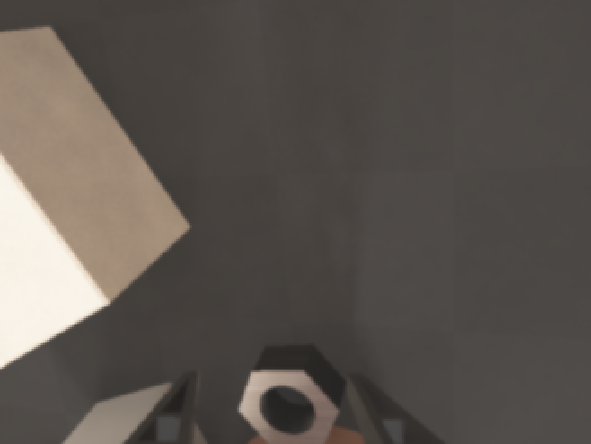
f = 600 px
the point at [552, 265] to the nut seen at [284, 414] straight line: 8 centimeters
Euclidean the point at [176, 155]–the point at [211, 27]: 4 centimeters
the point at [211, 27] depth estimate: 15 centimeters
